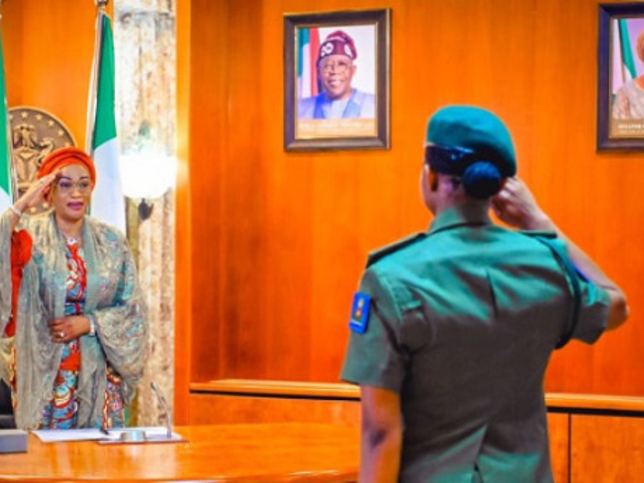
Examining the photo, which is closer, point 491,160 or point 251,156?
point 491,160

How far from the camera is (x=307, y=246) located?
5.67m

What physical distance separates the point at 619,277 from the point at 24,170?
9.48ft

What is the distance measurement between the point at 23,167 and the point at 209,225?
99 centimetres

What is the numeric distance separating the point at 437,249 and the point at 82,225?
262cm

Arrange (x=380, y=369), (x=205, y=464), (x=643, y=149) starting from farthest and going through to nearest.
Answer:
(x=643, y=149) → (x=205, y=464) → (x=380, y=369)

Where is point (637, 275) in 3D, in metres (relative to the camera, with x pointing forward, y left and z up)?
(5.35, -1.40, -0.15)

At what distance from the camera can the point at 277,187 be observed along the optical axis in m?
5.70

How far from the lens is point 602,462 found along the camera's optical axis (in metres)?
5.13

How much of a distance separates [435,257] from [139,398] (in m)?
3.79

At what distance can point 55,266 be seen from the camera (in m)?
4.21

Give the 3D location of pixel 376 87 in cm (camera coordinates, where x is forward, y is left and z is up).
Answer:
(555, -25, 71)

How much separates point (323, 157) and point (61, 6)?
1581mm

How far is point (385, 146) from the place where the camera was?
5544 millimetres

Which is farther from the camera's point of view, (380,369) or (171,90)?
(171,90)

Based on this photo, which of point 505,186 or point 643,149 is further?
point 643,149

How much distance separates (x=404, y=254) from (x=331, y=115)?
3.69 meters

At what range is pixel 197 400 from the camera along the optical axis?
219 inches

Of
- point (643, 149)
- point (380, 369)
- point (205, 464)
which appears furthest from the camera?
point (643, 149)

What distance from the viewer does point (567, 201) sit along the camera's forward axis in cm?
541

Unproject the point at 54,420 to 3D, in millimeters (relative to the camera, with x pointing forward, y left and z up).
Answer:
(4175, 944, -630)

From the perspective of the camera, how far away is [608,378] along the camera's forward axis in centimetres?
538

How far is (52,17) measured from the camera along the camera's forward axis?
599 centimetres
